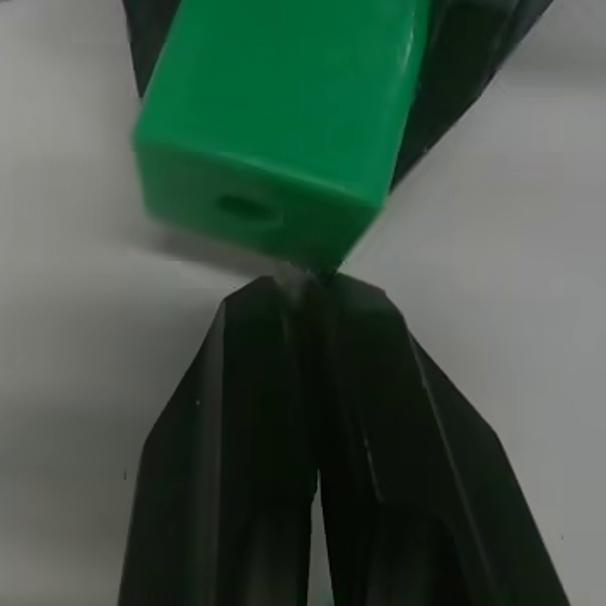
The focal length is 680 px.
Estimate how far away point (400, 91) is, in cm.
7.6
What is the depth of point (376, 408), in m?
0.065
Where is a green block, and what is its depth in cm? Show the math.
Position in the image: (279, 98)
Edges: (155, 66), (400, 136)
Apparent span = sqrt((400 - 155)^2 + (136 - 66)^2) = 255 px
True span ≈ 2.8 cm
Distance = focal length * true span / apparent span = 680 * 2.8 / 255 = 7.5 cm
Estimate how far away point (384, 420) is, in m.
0.063
